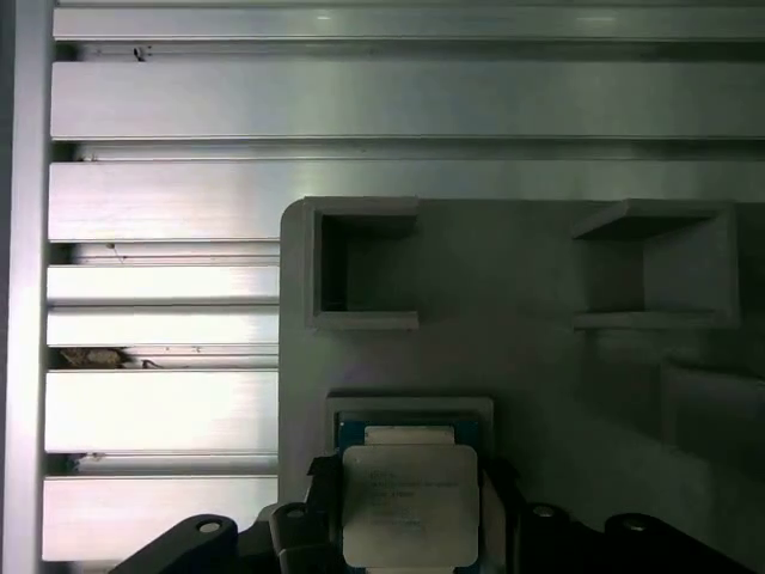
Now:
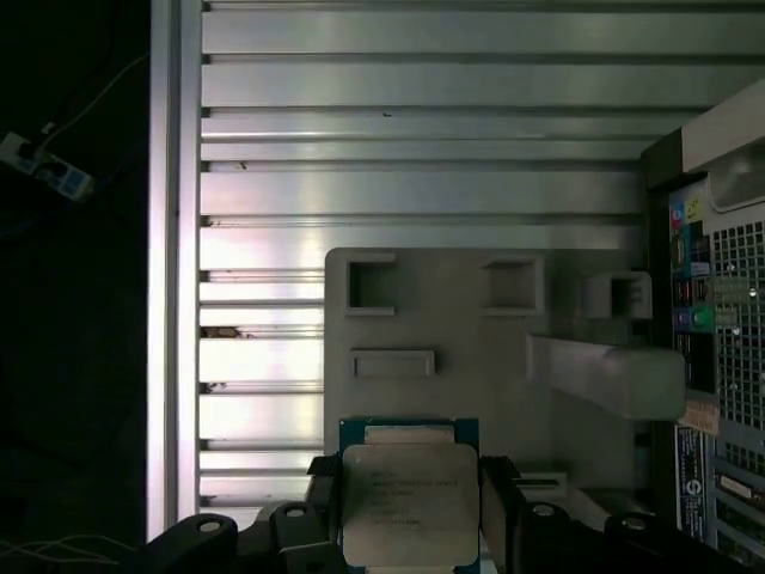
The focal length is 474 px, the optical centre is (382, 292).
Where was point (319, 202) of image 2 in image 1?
[282, 118]
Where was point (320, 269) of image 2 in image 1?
[277, 241]
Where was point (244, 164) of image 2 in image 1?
[142, 48]
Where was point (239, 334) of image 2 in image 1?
[129, 360]
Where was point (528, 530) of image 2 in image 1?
on the gripper
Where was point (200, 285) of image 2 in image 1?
[49, 269]
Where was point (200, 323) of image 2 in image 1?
[48, 340]
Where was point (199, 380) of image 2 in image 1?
[44, 449]
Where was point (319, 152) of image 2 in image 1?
[282, 26]
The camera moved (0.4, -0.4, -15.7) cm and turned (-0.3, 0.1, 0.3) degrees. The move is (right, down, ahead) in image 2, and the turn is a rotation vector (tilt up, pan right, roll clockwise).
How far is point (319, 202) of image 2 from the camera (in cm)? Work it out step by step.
Match in image 1: (282, 118)
Lens distortion: small
Corrected for the turn = (282, 118) rotated by (0.3, -0.1, -0.3) degrees = (280, 116)
Parallax in y = 116 − 202 = -86 px
Pixels from centre = 116 − 292 = -176 px
Depth = (focal length × move down − pixels from centre × move ahead) ÷ parallax = (474 × (-0.4) − (-176) × (-15.7)) ÷ (-86) = (-189.6 − 2763.2) ÷ (-86) = -2952.8 ÷ (-86) = 34.3 cm
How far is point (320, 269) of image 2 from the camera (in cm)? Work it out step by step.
Match in image 1: (277, 241)
Lens distortion: small
Corrected for the turn = (277, 241) rotated by (0.3, -0.1, -0.3) degrees = (276, 239)
Parallax in x = 276 − 320 = -44 px
Pixels from centre = 276 − 382 = -106 px
Depth = (focal length × move right − pixels from centre × move ahead) ÷ parallax = (474 × 0.4 − (-106) × (-15.7)) ÷ (-44) = (189.6 − 1664.2) ÷ (-44) = -1474.6 ÷ (-44) = 33.5 cm
